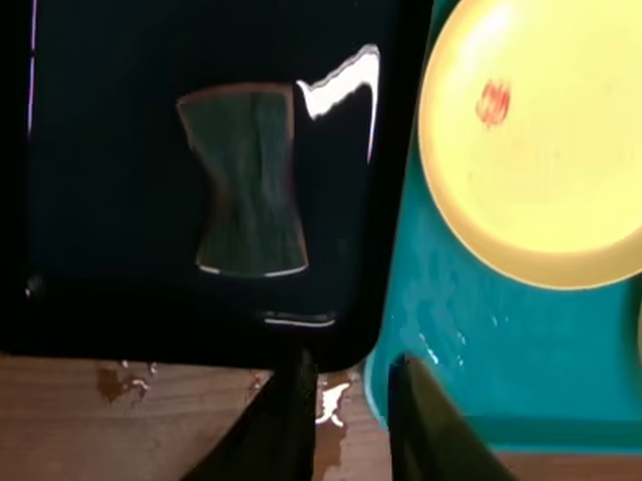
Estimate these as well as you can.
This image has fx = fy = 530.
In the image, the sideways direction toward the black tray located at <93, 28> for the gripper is left.
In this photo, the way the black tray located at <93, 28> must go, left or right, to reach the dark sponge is right.
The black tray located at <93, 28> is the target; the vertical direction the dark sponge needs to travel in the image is up.
